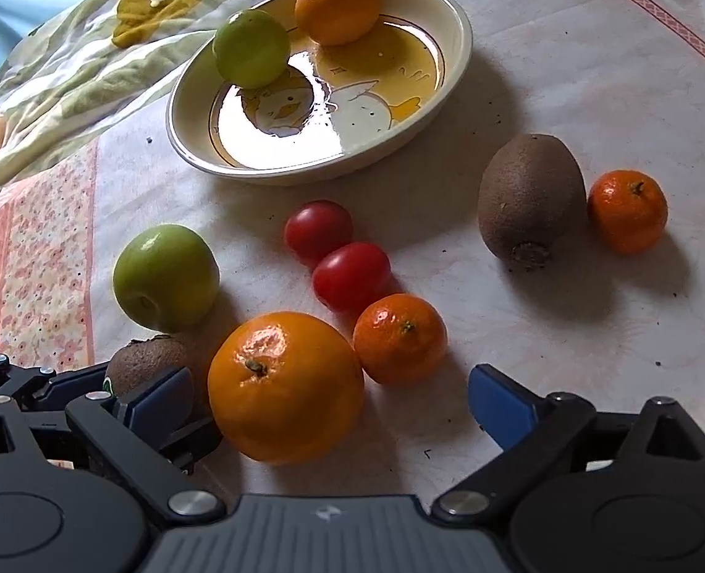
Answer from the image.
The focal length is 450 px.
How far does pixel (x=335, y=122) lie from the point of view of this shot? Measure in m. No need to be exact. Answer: roughly 0.26 metres
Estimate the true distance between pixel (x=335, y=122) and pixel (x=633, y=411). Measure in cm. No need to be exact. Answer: roughly 22 centimetres
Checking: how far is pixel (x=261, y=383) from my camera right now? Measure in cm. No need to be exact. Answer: roughly 16 centimetres
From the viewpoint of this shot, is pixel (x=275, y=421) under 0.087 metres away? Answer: no
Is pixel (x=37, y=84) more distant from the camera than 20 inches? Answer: yes
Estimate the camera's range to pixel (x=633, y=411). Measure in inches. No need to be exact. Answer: roughly 6 inches
